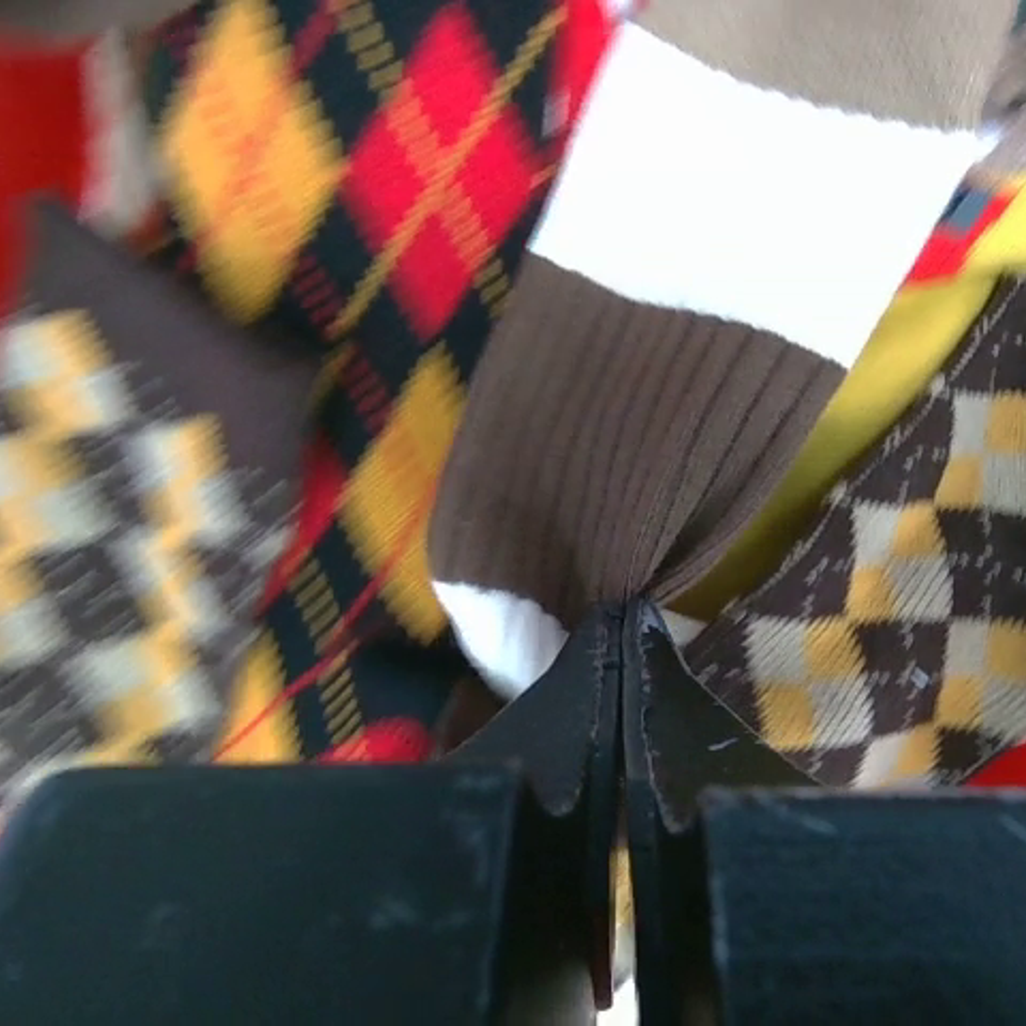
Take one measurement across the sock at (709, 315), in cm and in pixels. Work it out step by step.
Physical size ≈ 5.8 cm
Opposite edges: (546, 213), (830, 392)
Size in pixels = √((830 - 546)² + (392 - 213)²) = 336 px
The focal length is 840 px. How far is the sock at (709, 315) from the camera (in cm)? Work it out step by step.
Distance from the camera = focal length × physical size / size in pixels = 840 × 5.8 / 336 = 14.5 cm
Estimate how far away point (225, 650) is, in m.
0.185
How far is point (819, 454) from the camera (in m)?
0.167
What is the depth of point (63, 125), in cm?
18.9
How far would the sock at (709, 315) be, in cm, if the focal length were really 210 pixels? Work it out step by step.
Distance from the camera = focal length × physical size / size in pixels = 210 × 5.8 / 336 = 3.6 cm
